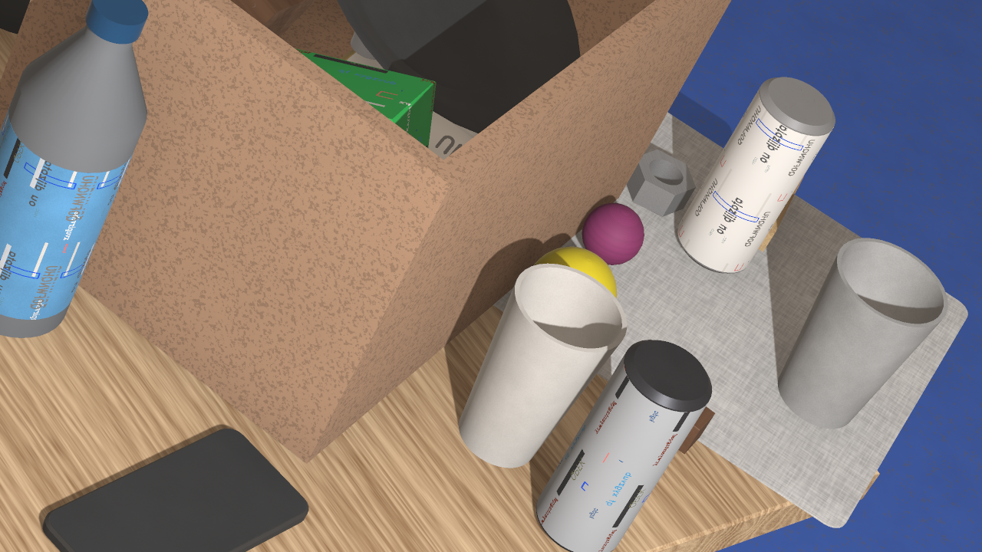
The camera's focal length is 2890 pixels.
What's the camera depth reading for the nut near (660, 183)?
[A] 394 cm [B] 92 cm [C] 815 cm [D] 190 cm
D
I need to know: is the bottle near (66, 162) nearer the camera than the spot at pixel (434, 146) is?
[A] No [B] Yes
B
In this picture, how far from the camera is the can near (624, 446)?
[A] 159 cm [B] 261 cm [C] 698 cm [D] 427 cm
A
If I drew a straight line from the can near (624, 446) to the nut near (660, 183), how long would it be?
[A] 35 cm [B] 17 cm
A
Say the depth of the cup near (860, 330).
[A] 278 cm [B] 176 cm
B
Less than 300 cm from the camera: is that where the spot at pixel (289, 419) is?
[A] Yes [B] No
A
What depth does the camera see the spot at pixel (785, 96) at?
[A] 182 cm [B] 95 cm [C] 352 cm
A
closest to cam between the spot at pixel (62, 387) and the spot at pixel (693, 215)?
[A] the spot at pixel (62, 387) [B] the spot at pixel (693, 215)
A
